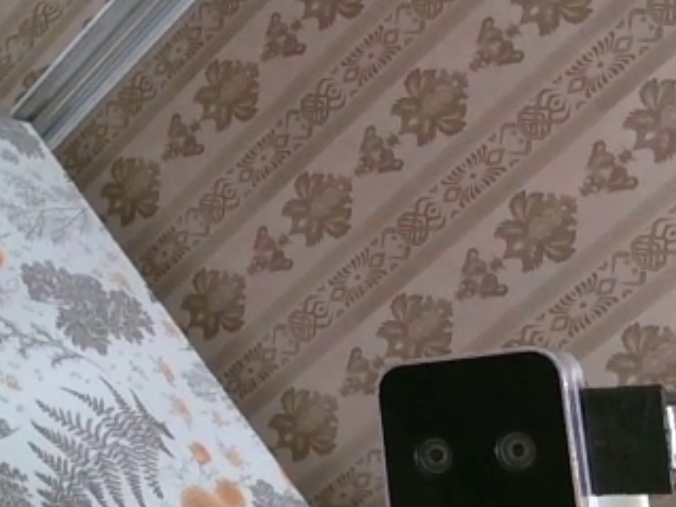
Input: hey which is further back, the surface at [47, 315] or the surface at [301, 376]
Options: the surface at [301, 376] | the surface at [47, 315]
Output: the surface at [301, 376]
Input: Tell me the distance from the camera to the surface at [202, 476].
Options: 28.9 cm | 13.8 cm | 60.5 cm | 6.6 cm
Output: 60.5 cm
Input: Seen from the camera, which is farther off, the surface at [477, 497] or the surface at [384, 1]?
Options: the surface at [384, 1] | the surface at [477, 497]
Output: the surface at [384, 1]
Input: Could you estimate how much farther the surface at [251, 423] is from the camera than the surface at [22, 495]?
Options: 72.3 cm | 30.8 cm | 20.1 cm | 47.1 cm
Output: 30.8 cm
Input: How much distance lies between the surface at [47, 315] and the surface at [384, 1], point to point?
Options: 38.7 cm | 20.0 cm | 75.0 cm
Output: 38.7 cm
